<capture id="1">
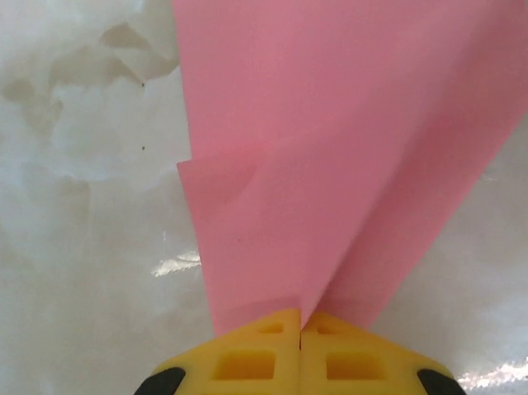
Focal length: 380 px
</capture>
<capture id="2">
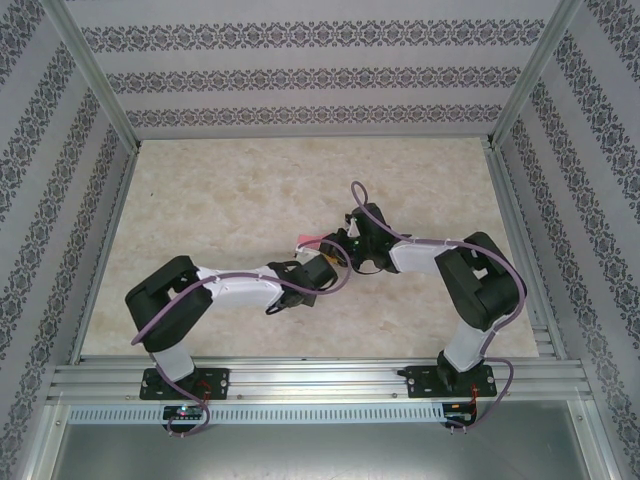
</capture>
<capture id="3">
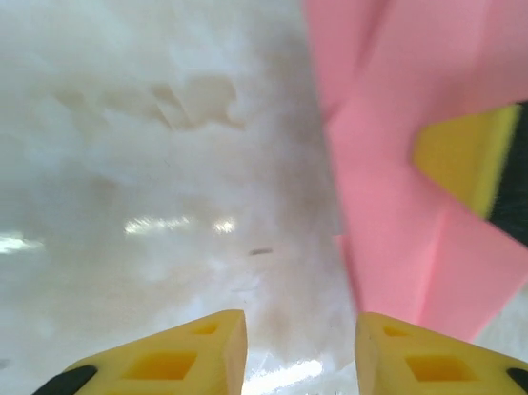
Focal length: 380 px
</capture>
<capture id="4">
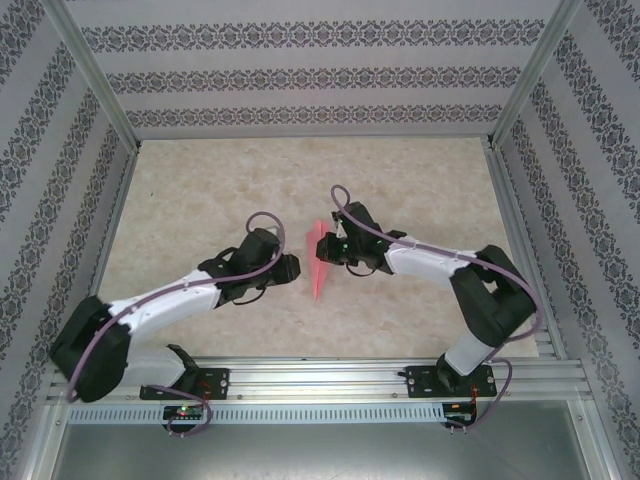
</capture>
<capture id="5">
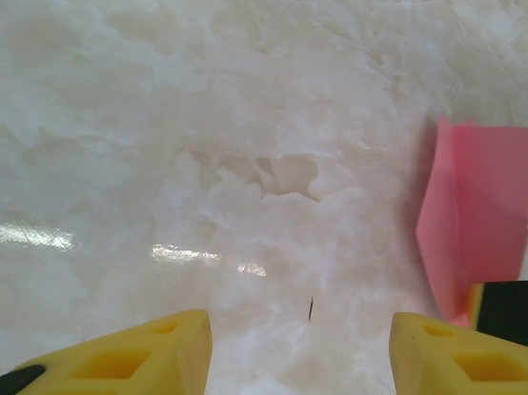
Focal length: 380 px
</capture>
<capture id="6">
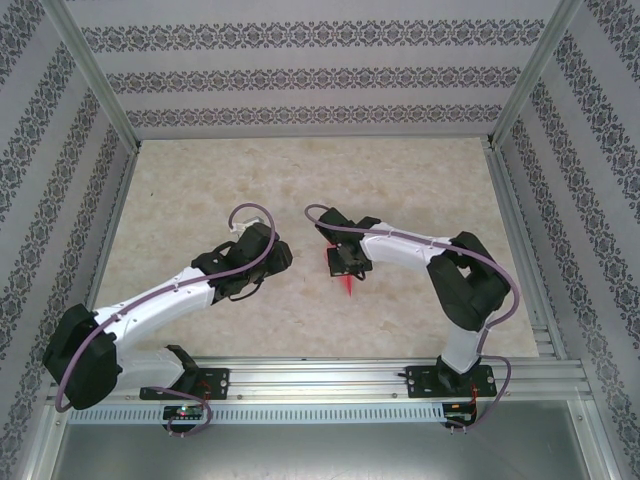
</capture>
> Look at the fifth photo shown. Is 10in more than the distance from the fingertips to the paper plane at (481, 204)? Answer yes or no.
Yes
